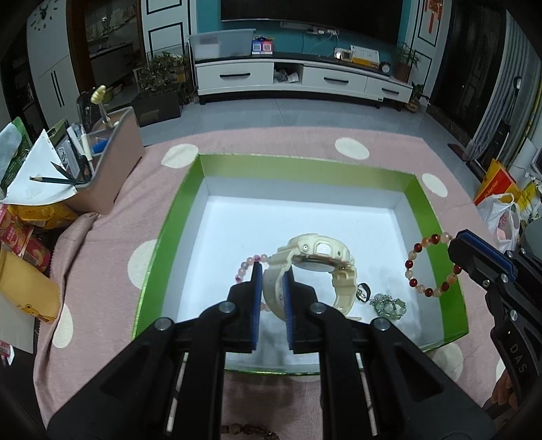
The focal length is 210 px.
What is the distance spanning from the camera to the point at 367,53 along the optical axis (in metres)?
1.421

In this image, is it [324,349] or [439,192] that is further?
[439,192]

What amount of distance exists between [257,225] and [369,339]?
0.200 m

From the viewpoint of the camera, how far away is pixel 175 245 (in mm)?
182

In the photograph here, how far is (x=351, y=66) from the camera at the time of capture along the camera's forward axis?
1346 mm

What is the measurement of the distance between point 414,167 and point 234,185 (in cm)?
37.0

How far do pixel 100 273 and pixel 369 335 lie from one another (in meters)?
0.292

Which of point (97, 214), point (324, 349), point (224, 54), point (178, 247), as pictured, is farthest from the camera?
point (224, 54)

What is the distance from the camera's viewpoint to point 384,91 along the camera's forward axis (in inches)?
59.87

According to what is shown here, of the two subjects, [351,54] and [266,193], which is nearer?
[266,193]

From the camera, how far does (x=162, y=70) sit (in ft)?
3.974

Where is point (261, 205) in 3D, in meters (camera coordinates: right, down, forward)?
(-0.012, -0.012, 0.271)

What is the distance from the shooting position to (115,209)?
26.1 centimetres

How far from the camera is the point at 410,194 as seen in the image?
23.0cm

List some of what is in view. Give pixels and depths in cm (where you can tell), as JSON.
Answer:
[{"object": "green box", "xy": [437, 223], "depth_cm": 17.5}, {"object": "pink bead bracelet", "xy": [245, 266]}, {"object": "plastic bag", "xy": [504, 220]}, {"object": "cream watch", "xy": [318, 252], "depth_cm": 11.4}, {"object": "pink organiser", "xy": [108, 162], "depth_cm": 24.1}]

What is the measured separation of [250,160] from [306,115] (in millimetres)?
1396

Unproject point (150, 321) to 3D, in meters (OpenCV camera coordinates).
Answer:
(-0.093, 0.083, 0.126)

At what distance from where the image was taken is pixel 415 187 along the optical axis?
21.9cm
